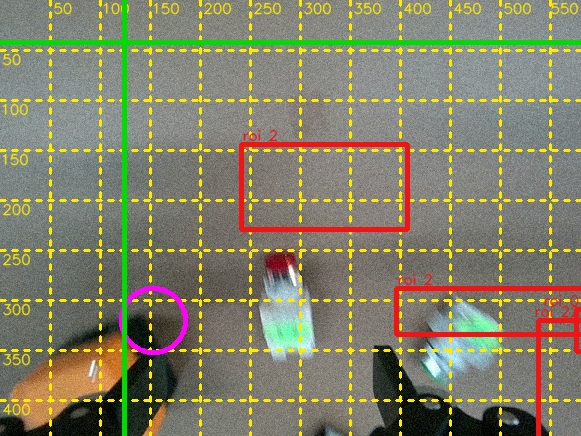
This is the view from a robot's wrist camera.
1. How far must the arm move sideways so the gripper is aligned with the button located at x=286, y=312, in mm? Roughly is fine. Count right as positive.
+5
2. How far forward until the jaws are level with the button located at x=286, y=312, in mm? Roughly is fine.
95
